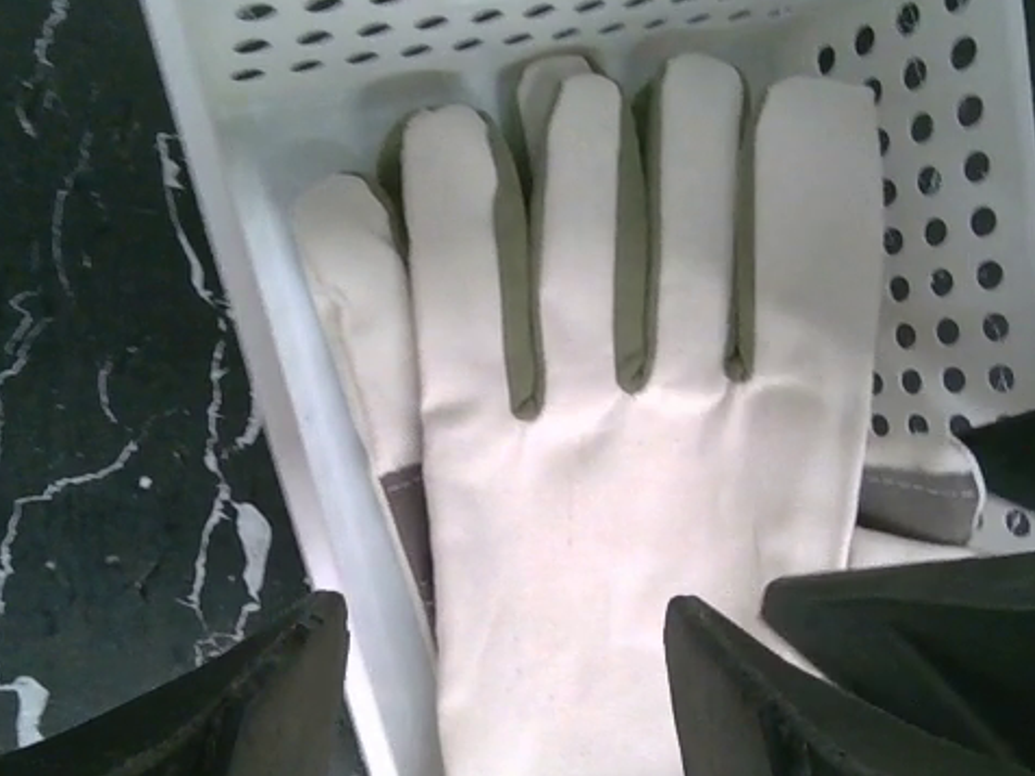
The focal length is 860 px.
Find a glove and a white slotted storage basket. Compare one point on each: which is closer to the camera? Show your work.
Glove: pixel (629, 411), depth ≈ 25.5 cm
White slotted storage basket: pixel (292, 72), depth ≈ 21.2 cm
Depths: 21.2 < 25.5
Closer: white slotted storage basket
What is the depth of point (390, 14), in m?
0.197
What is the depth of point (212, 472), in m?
0.237
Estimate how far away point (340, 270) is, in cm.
22.7
